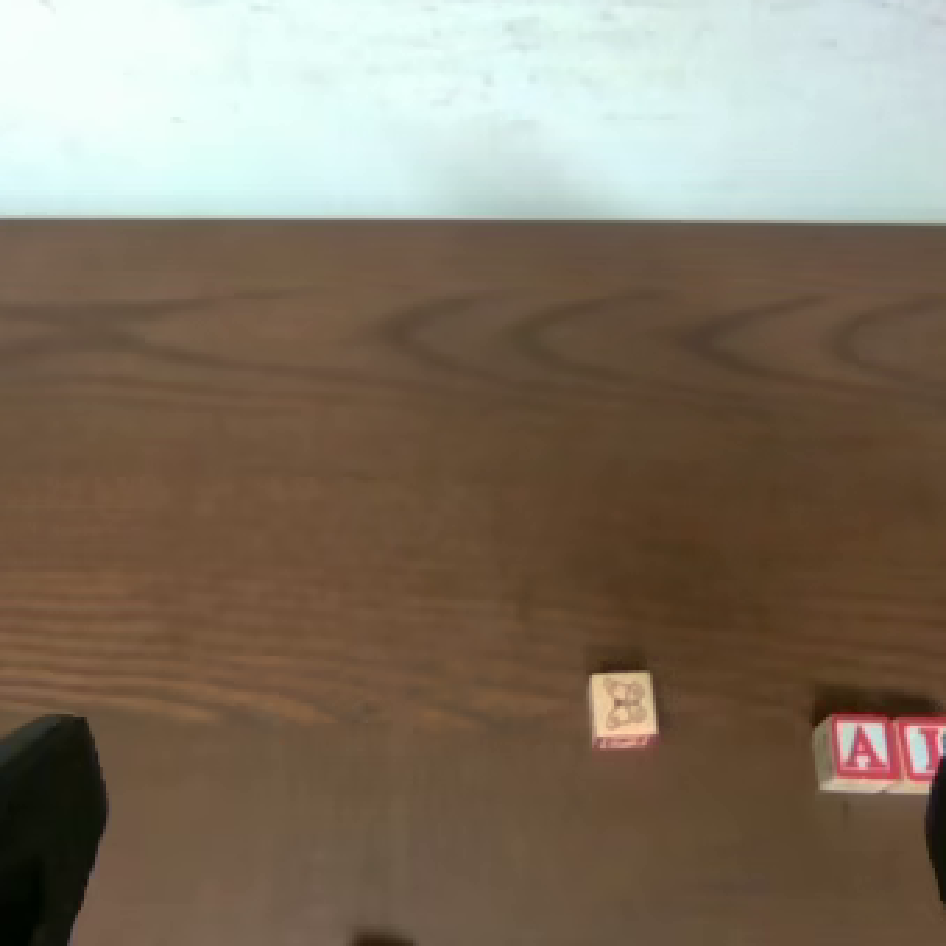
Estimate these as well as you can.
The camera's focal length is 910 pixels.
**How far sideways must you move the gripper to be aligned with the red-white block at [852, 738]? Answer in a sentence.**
The TCP must translate sideways to align with the red-white block at [852, 738], by 6.4 in to the right.

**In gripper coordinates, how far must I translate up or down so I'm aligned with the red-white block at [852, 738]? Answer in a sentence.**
The up/down offset of the red-white block at [852, 738] from the tool axis, in gripper coordinates, is 9.6 in down.

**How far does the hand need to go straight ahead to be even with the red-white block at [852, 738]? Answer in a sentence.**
The forward distance from the fingertips along the gripper's axis to the red-white block at [852, 738] is 10.0 in.

